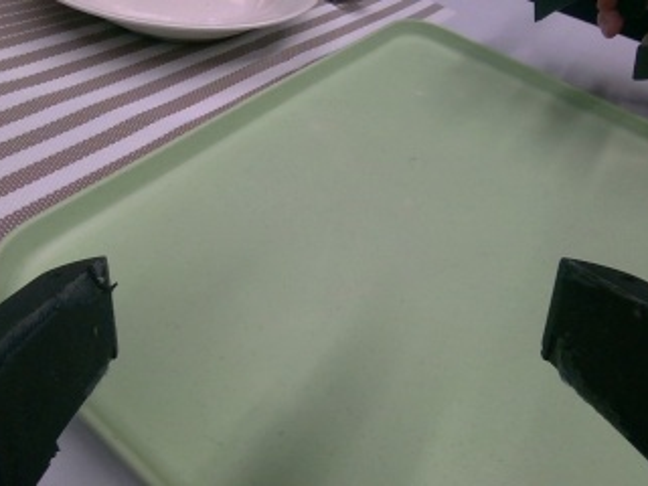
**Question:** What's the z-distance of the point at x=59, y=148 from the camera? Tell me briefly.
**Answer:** 21 centimetres or so.

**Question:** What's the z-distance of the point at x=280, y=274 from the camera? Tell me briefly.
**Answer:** 19 centimetres or so.

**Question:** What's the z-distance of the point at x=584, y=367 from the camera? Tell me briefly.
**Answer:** 8 centimetres or so.

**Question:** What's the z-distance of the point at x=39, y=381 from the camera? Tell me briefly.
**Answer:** 6 centimetres or so.

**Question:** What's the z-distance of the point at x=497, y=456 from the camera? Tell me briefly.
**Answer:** 16 centimetres or so.

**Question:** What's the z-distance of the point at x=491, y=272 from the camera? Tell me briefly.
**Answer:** 22 centimetres or so.

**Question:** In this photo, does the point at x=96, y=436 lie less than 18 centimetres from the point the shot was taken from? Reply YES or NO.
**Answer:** YES

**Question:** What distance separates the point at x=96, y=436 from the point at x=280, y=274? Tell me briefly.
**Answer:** Best guess: 9 centimetres.

